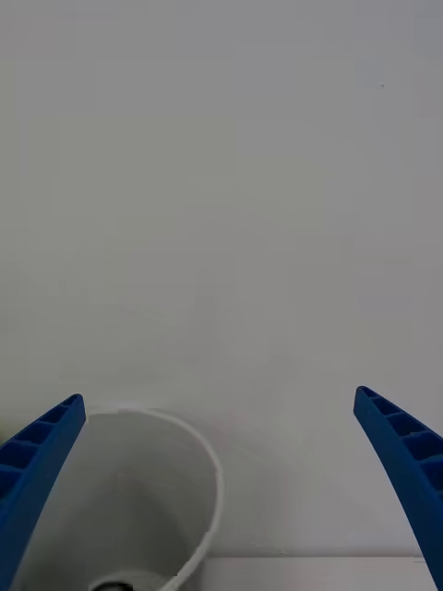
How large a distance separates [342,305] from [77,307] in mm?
256

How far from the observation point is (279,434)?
40.6 centimetres

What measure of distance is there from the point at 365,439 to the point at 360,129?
324 mm

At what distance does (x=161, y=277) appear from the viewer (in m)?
0.338

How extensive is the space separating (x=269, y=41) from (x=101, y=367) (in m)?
0.325

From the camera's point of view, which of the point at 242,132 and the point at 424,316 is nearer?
the point at 242,132

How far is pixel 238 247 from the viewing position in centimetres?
32.8

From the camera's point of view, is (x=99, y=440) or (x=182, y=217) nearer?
(x=182, y=217)

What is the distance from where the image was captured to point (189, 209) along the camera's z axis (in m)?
0.316

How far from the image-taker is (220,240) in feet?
1.069

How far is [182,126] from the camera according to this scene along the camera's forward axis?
29.2cm

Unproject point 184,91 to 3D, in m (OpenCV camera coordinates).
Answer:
(-0.026, -0.162, 0.282)

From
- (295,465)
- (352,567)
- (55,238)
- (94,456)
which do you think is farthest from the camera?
(352,567)

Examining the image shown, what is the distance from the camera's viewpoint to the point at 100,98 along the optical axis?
28.3cm

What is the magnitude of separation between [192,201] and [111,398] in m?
0.224

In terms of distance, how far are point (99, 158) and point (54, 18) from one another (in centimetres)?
10.0

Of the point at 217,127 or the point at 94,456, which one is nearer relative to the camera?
the point at 217,127

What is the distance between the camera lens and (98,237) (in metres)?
0.324

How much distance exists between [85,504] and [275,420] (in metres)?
0.229

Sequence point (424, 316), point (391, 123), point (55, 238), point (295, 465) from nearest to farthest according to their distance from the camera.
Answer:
point (391, 123) → point (55, 238) → point (424, 316) → point (295, 465)

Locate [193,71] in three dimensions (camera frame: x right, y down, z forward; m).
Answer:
(-0.019, -0.175, 0.277)

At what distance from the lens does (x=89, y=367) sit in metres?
0.372

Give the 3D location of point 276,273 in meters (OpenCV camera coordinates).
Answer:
(0.054, -0.023, 0.338)
